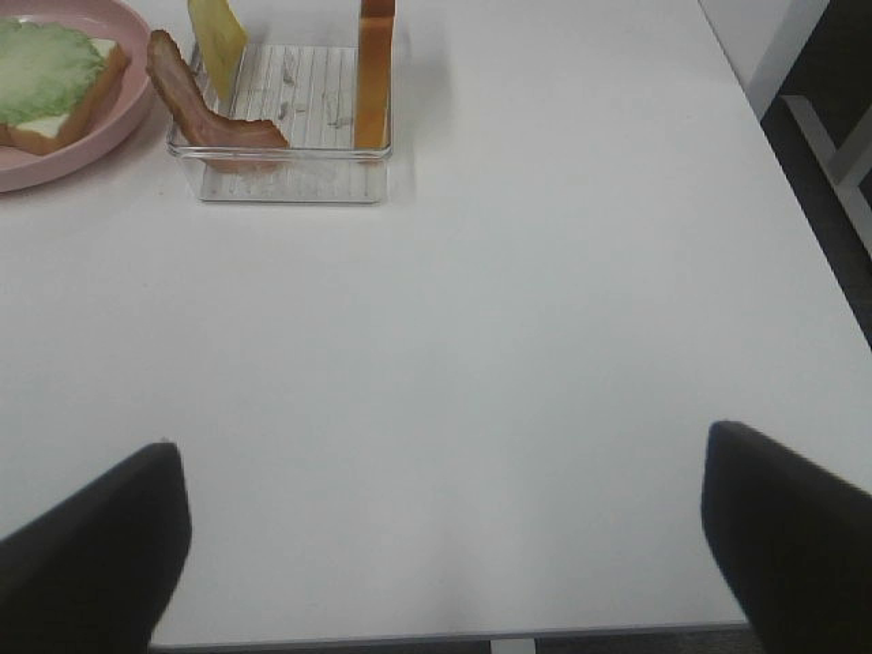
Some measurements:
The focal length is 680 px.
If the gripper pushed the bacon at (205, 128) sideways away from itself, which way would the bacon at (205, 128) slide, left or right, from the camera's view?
left

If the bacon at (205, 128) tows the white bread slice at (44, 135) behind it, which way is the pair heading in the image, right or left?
right

